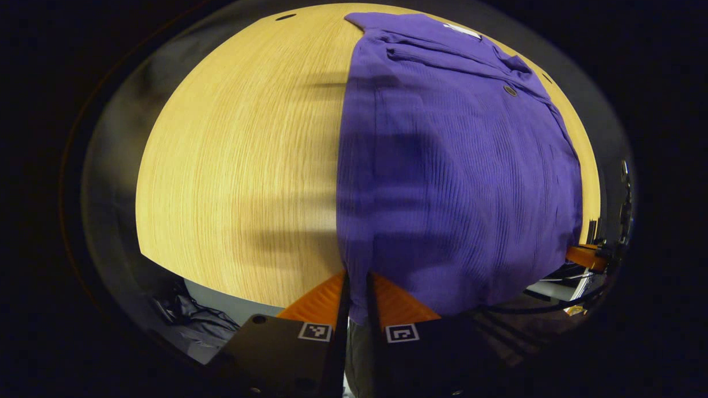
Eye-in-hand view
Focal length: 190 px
distance from camera to point (464,279)? No need to be exact.
0.14 m
Estimate the camera's range to the wooden table @ (238,163). No need to be exact.
0.16 m
Give me the direct distance from point (444,297) to the wooden table @ (238,163). No need to be exact.
0.26 m
